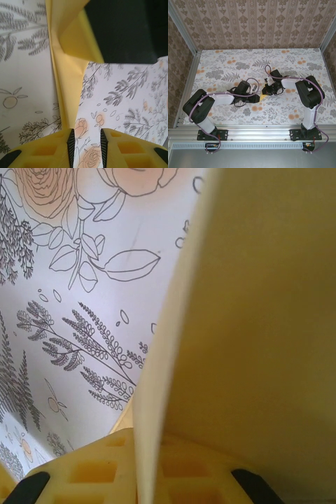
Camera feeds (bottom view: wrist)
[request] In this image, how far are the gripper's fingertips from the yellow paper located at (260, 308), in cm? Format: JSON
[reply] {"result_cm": 6.2}
